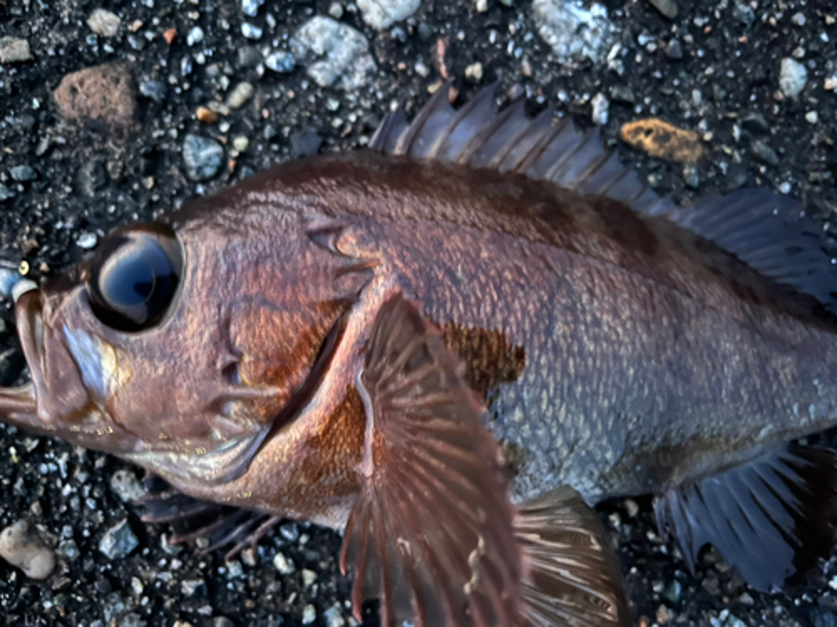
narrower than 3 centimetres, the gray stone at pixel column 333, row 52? yes
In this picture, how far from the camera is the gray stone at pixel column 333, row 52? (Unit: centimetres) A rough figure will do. 16 centimetres
